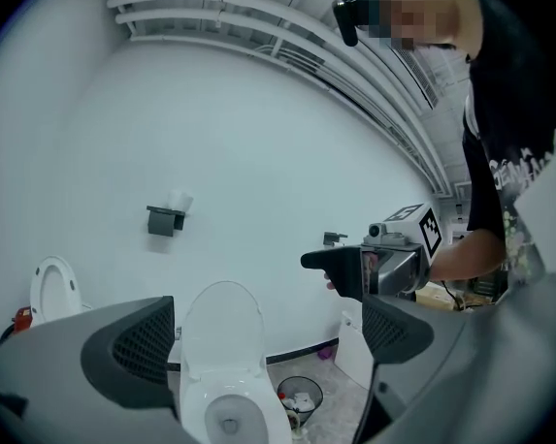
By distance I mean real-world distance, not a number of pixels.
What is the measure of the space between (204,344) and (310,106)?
5.963 ft

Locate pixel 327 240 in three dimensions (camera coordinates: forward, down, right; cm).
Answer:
(109.9, 14.6, 38.3)

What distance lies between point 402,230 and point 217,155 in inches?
37.09

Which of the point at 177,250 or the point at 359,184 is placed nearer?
the point at 177,250

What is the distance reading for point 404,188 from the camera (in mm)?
1817

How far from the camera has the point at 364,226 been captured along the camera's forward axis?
134.2 cm

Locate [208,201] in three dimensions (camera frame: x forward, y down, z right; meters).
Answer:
(0.791, -0.122, -0.403)

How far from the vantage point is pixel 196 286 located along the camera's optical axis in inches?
29.21

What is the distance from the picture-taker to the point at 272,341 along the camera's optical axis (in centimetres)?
91.4

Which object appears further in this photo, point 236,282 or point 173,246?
point 173,246

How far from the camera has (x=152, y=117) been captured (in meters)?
0.640

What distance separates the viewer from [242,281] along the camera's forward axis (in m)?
0.853

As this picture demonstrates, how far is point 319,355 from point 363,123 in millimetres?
2532

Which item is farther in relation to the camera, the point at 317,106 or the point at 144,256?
the point at 317,106

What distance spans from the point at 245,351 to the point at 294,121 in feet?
4.987

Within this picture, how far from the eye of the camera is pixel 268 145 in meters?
0.956

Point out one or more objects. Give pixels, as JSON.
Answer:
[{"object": "waste bin", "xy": [299, 397]}]

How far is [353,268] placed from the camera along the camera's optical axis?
227 millimetres
